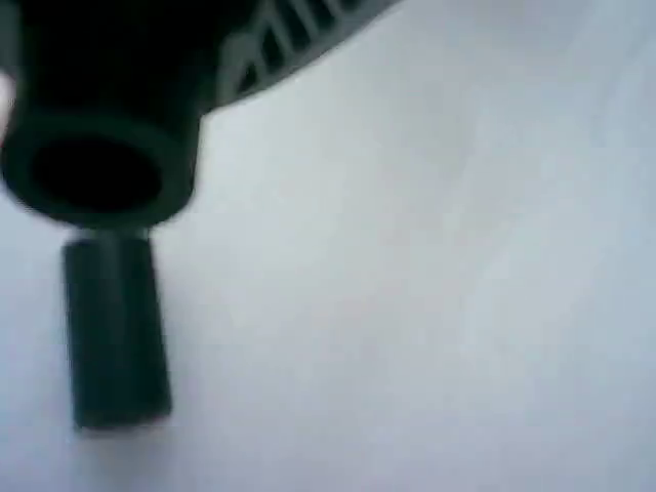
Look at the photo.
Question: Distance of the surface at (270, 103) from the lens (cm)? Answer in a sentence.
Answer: In camera coordinates, the surface at (270, 103) has a depth of 21.4cm.

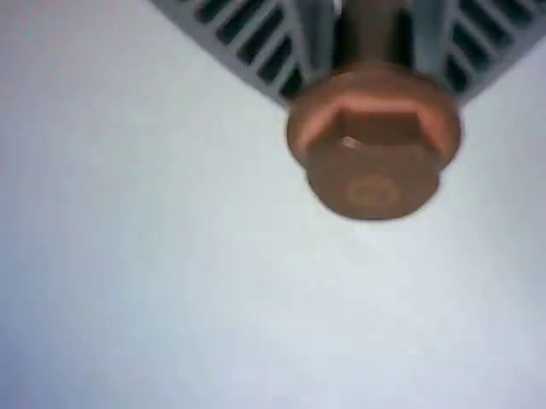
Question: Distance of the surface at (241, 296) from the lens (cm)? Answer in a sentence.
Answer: In camera coordinates, the surface at (241, 296) has a depth of 24.7cm.

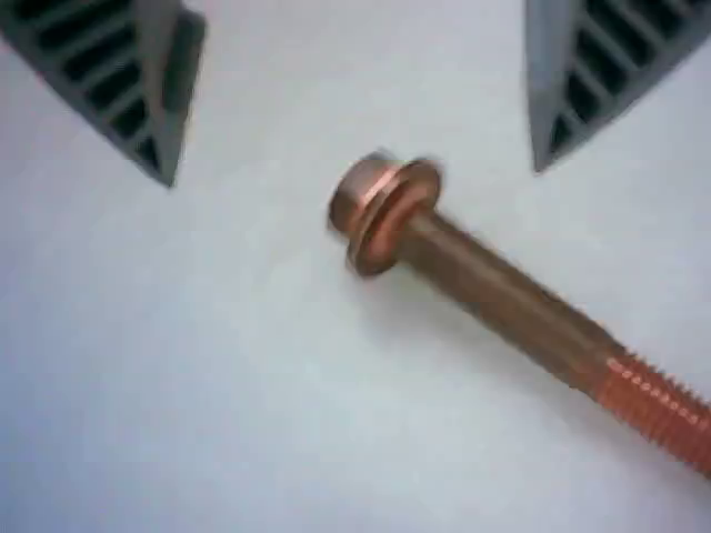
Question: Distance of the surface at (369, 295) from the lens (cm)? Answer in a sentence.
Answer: In camera coordinates, the surface at (369, 295) has a depth of 21.2cm.

